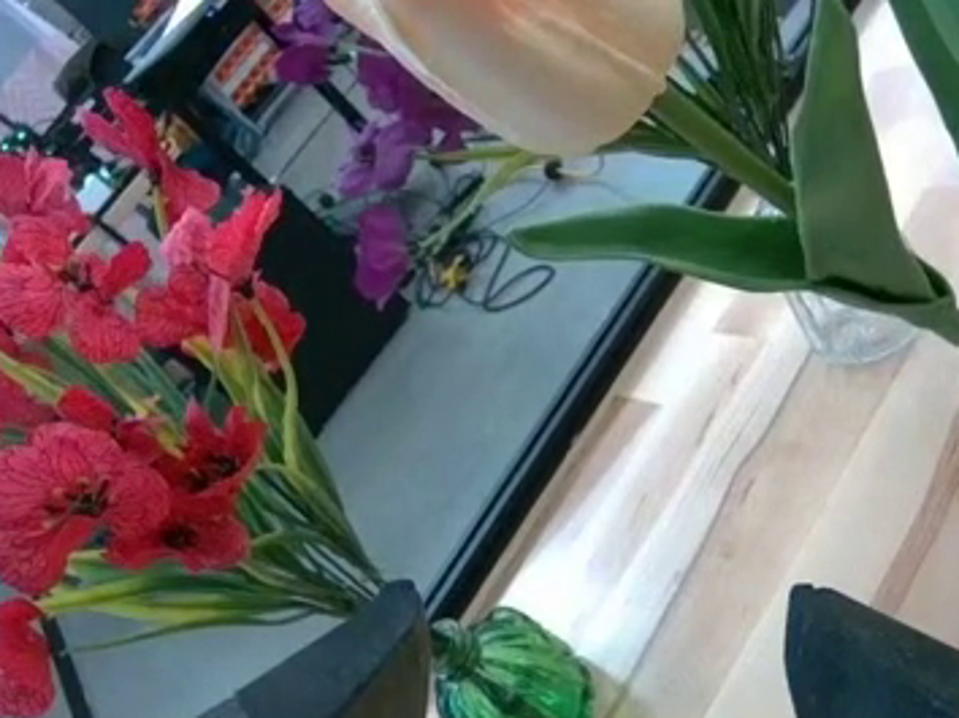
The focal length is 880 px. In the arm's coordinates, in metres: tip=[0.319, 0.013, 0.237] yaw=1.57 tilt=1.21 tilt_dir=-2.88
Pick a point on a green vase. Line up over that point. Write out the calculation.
Green vase: pixel (513, 689)
Spot straight below the gripper: below the picture
Gap right in the picture ≈ -0.169 m
Gap up in the picture ≈ 0.151 m
Picture right, in the arm's axes = (cos(yaw), sin(yaw)) = (cos(1.57), sin(1.57)) = (0.001, 1.000)
Picture up, in the arm's axes = (-sin(yaw), cos(yaw)) = (-1.000, 0.001)
Move = gap right * picture right + gap up * picture up = -0.169 * (0.001, 1.000) + 0.151 * (-1.000, 0.001) = (-0.151, -0.169) m
Target = tip + move = (0.319, 0.013) + (-0.151, -0.169) = (0.168, -0.156) m
Length of the move = sqrt((-0.151)^2 + (-0.169)^2) = 0.227 m
Lined up to begin with (within 0.02 m)? 0.227 >= 0.02, so no
